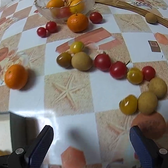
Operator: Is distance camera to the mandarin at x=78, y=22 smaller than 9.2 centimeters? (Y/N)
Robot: N
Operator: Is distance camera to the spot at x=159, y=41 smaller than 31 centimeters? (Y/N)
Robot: Y
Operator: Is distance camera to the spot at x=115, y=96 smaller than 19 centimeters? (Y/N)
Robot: Y
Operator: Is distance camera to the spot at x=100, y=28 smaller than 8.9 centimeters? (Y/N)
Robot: N
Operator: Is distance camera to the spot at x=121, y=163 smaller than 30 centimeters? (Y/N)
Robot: Y
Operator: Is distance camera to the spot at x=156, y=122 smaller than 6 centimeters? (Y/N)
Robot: N
